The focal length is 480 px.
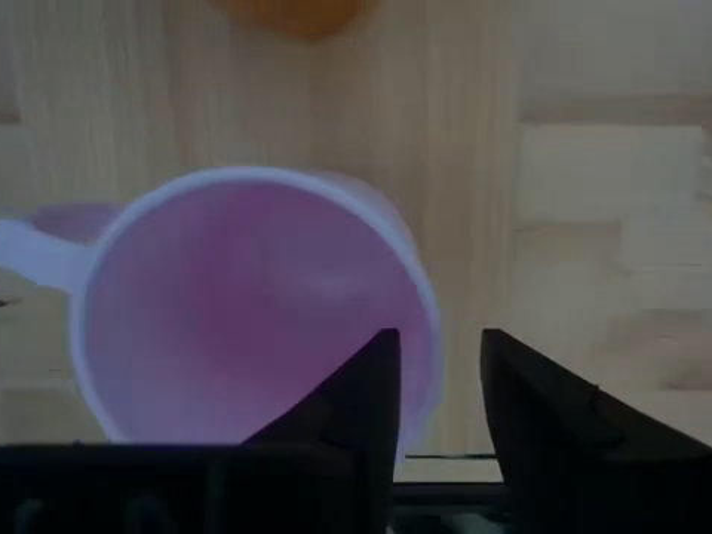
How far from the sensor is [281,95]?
226 millimetres

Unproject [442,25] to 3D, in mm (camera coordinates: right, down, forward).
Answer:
(38, -105, 207)

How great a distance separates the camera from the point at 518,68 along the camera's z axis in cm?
22.1

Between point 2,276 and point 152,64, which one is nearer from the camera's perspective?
point 152,64

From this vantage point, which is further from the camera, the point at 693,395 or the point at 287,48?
the point at 693,395

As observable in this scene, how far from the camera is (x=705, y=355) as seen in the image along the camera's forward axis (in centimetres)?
24.3

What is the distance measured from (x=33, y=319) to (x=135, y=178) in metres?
0.105

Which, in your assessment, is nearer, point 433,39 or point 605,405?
point 605,405

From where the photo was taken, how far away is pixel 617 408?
0.066 m

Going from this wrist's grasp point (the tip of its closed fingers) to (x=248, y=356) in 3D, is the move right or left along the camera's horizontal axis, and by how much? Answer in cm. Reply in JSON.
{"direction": "left", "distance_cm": 5.3}

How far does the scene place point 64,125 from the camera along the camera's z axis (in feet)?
0.791

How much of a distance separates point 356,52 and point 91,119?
13.0cm

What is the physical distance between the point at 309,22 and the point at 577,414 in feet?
0.600

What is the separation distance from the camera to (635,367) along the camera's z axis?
0.249 m

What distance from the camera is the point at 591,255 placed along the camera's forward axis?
0.780ft

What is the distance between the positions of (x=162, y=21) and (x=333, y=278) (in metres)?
0.143

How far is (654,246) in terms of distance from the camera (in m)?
0.233

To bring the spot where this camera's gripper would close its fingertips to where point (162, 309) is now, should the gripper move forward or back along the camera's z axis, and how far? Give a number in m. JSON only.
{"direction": "forward", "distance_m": 0.027}

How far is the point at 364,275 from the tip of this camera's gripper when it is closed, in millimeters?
86

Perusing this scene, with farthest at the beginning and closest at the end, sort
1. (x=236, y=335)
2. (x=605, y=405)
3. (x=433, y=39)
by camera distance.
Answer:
(x=433, y=39)
(x=236, y=335)
(x=605, y=405)

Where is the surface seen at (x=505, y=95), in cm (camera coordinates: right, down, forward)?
(7.0, -8.0, 22.0)

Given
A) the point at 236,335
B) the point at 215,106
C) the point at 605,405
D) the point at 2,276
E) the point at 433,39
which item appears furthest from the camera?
the point at 2,276

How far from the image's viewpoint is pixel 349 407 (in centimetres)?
6.8

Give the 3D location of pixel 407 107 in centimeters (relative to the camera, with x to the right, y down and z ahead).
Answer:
(2.4, -7.3, 21.9)

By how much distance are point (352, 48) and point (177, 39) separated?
0.261 feet

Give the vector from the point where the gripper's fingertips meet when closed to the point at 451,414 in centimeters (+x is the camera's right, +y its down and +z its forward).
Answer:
(3.5, 6.3, 15.8)

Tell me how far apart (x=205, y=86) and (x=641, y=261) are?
9.12 inches
